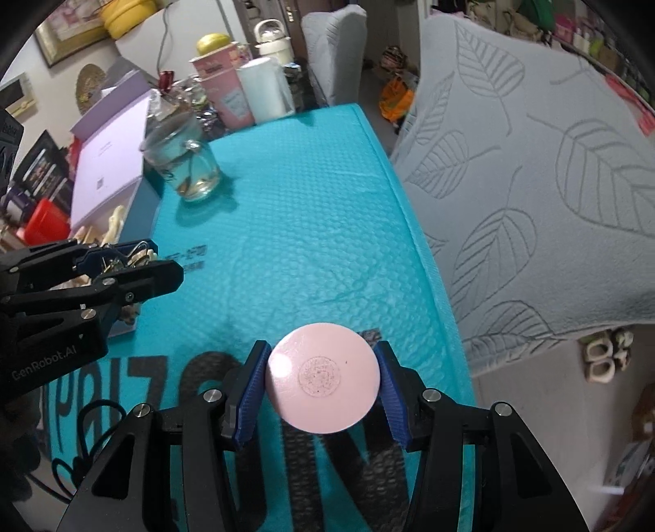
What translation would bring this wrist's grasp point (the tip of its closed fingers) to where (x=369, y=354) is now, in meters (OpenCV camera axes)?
(0.019, -0.005, -0.028)

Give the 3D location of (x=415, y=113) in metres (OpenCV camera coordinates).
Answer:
(0.149, -0.266, 0.320)

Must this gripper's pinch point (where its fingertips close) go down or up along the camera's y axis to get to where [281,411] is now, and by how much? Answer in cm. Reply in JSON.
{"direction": "down", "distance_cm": 1.8}

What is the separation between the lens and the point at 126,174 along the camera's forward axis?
0.930ft

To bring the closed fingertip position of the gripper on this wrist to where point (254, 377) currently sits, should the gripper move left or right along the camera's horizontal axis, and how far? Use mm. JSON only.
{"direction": "left", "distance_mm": 27}

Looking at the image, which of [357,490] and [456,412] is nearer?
[456,412]

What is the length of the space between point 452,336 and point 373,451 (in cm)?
10.3

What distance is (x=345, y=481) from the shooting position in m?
0.13

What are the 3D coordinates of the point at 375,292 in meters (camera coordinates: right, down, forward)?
(0.042, 0.010, 0.201)

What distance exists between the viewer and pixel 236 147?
0.34 metres

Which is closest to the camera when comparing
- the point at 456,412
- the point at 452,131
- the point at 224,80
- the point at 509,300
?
the point at 456,412

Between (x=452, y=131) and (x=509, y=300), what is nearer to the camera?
(x=509, y=300)

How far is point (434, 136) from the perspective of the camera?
286 millimetres

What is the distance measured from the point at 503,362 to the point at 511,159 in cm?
19.1

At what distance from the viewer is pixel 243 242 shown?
0.25 meters

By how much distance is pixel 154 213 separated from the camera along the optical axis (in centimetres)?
31.1

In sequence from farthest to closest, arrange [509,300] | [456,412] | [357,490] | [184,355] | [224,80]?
[224,80] → [184,355] → [509,300] → [357,490] → [456,412]

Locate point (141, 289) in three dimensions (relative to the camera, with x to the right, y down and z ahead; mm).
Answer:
(-88, 5, 99)

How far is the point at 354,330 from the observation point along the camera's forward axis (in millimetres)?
190

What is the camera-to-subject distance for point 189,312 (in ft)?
0.74

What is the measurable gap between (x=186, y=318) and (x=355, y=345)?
189mm

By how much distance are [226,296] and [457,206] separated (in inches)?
10.46

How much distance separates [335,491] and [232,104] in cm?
52.3

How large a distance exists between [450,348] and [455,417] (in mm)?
116

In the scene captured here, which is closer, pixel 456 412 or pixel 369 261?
pixel 456 412

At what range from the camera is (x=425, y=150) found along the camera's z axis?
0.31 metres

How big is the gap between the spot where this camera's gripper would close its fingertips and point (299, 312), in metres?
0.08
